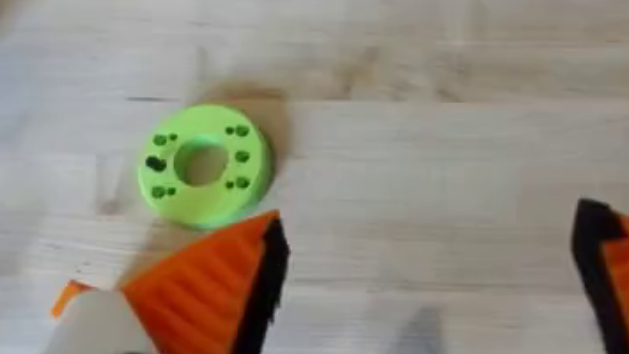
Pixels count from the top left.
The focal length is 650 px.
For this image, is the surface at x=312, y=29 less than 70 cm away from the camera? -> yes
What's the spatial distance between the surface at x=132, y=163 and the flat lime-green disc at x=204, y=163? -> 5.7 cm
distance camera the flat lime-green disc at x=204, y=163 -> 48.1 cm
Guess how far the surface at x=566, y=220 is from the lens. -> 41.9 cm
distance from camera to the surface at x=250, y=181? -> 45.3 cm
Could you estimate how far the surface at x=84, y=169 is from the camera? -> 50.4 cm
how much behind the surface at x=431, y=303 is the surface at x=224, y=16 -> 11.1 cm
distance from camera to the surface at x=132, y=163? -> 49.9 cm
